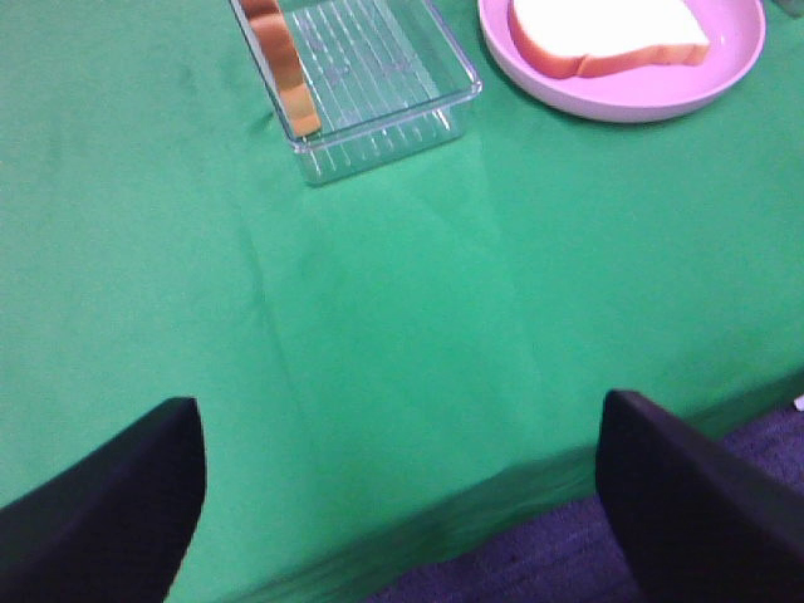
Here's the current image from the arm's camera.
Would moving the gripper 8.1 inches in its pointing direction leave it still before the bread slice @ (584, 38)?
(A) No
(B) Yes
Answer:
(B)
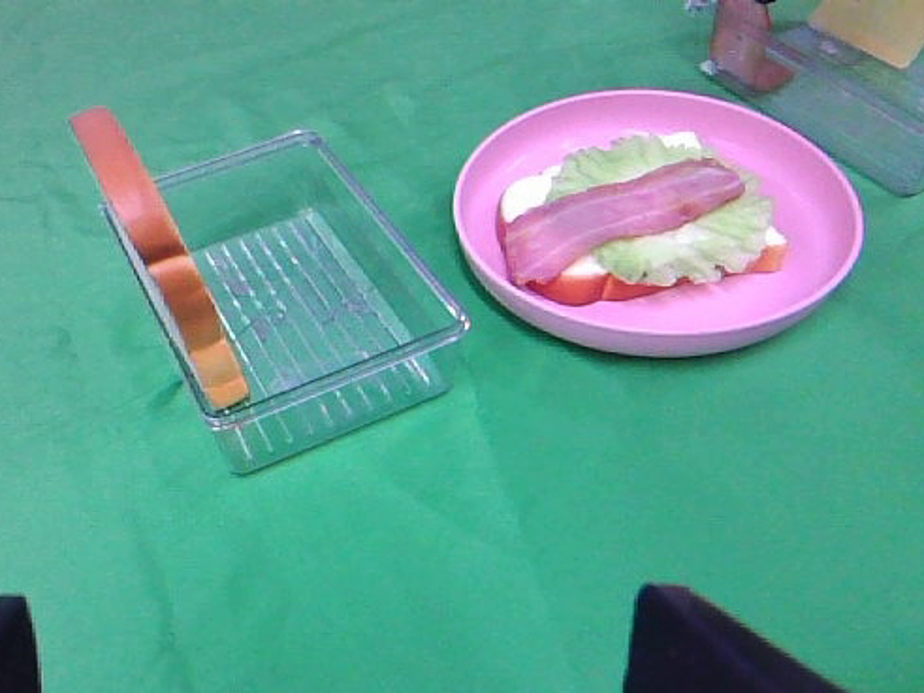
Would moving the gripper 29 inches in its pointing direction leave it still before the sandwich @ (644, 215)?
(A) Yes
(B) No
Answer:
(B)
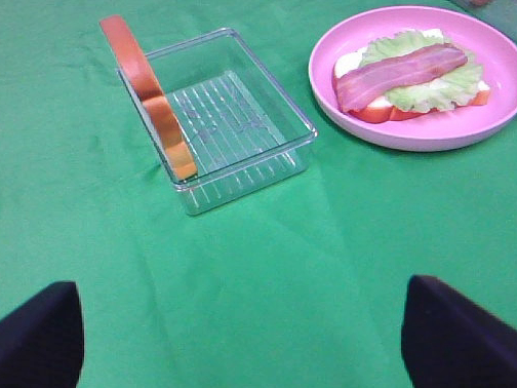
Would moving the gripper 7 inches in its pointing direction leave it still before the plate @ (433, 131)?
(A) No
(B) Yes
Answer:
(B)
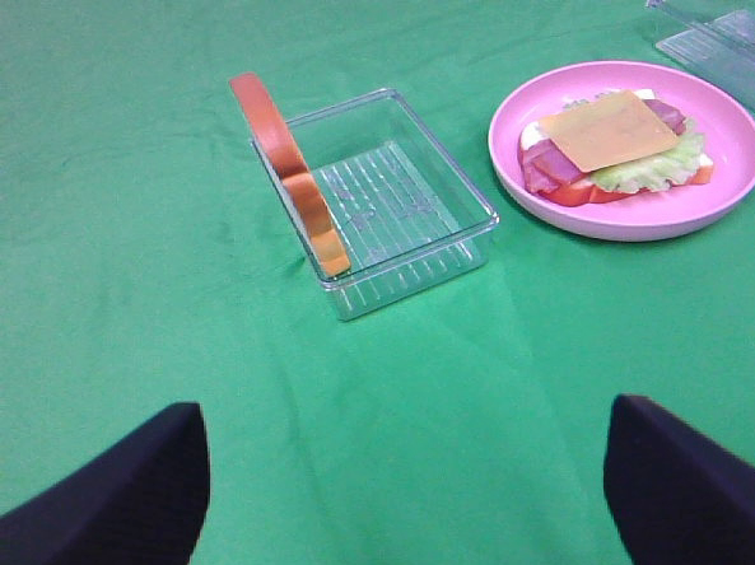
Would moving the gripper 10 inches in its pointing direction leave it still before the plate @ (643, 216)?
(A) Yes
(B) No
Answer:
(A)
